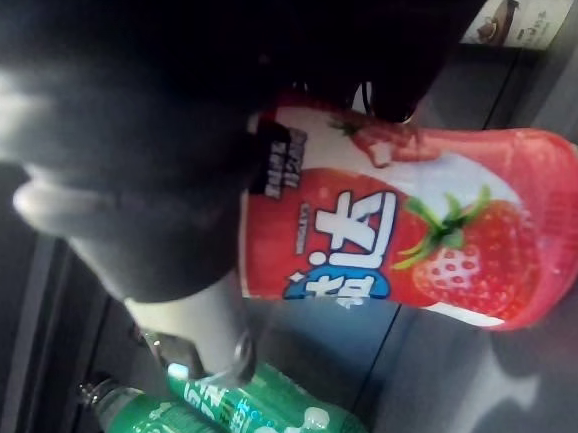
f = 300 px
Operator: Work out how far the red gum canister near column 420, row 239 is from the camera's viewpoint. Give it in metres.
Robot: ~0.079 metres.
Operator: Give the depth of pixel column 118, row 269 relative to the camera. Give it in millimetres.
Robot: ~63 millimetres.
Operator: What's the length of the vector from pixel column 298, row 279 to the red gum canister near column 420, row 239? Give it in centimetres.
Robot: ~3.3 centimetres.
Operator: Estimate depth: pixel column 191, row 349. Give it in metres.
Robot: ~0.070 metres.
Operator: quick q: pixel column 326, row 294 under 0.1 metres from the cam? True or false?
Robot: True.
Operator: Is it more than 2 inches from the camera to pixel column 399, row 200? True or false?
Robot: True.
